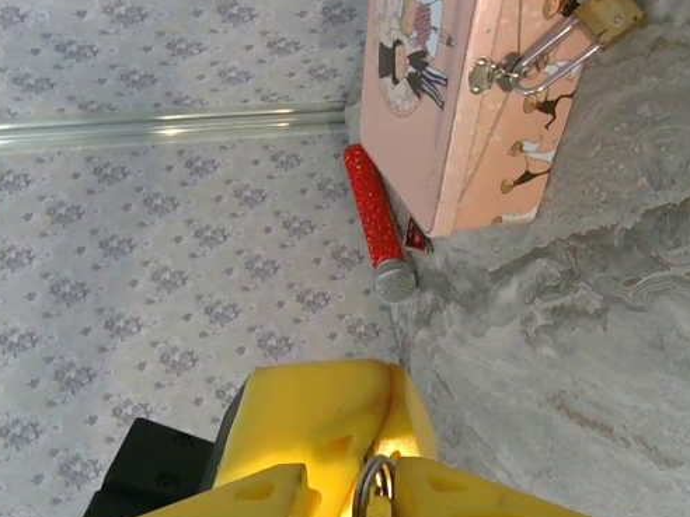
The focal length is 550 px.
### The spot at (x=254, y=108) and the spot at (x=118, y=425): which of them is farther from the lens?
spot at (x=254, y=108)

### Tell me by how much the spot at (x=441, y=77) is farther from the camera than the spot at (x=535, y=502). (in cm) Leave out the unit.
28.0

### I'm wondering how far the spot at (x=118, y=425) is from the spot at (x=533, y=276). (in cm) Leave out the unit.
54.0

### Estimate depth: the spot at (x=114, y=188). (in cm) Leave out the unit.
79.7

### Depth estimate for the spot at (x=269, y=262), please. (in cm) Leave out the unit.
80.3

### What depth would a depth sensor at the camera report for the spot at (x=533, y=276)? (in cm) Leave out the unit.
42.4

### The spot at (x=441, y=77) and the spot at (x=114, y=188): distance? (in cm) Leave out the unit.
59.5

